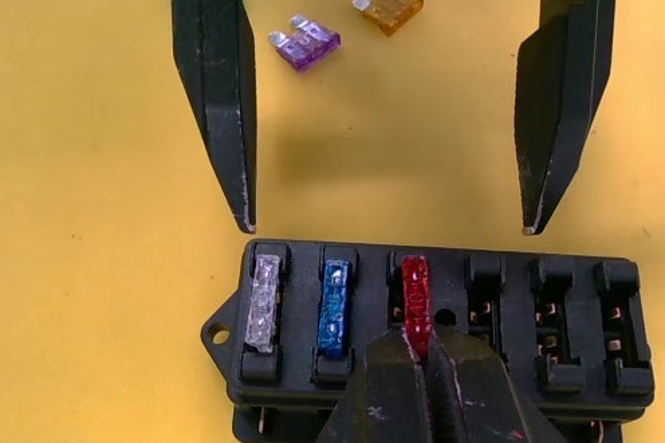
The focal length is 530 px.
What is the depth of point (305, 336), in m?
0.12
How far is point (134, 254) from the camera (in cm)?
14.4
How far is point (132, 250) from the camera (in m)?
0.14
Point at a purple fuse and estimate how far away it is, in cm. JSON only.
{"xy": [310, 43], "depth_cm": 17.0}
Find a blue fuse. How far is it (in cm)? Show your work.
Position in the image: (334, 293)
Opposite edges: (329, 356), (336, 261)
Size in the image = √((336 − 329)² + (356 − 261)²) = 95 px
Real size ≈ 2.1 cm
Distance from the camera = focal length × real size / size in the image = 530 × 2.1 / 95 = 11.7 cm
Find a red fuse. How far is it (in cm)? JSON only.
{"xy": [414, 266], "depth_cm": 11.4}
